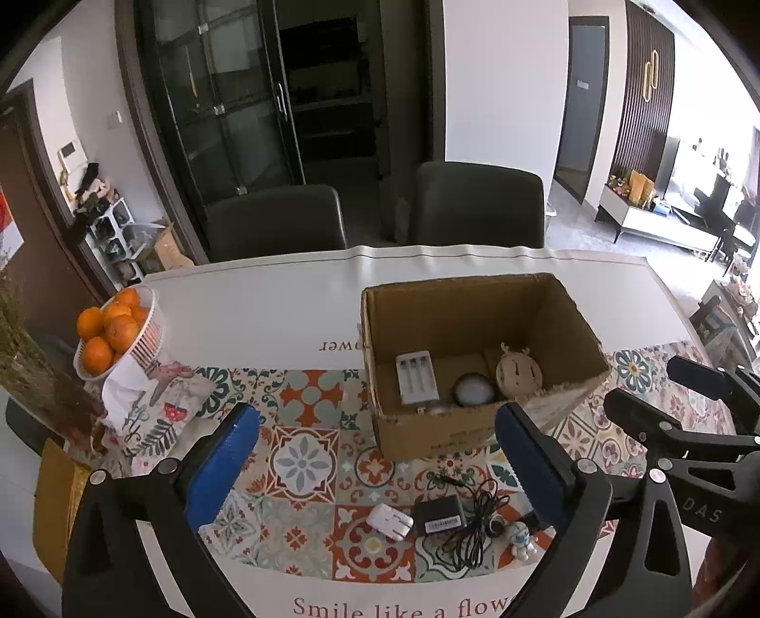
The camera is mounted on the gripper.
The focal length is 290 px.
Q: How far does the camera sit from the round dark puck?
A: roughly 349 millimeters
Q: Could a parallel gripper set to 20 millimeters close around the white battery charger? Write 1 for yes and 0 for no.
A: 0
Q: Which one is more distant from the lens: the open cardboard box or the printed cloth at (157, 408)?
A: the printed cloth
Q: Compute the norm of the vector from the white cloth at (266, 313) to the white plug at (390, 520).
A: roughly 406 millimeters
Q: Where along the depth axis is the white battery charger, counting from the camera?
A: roughly 377 millimeters
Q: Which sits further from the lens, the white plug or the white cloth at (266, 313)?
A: the white cloth
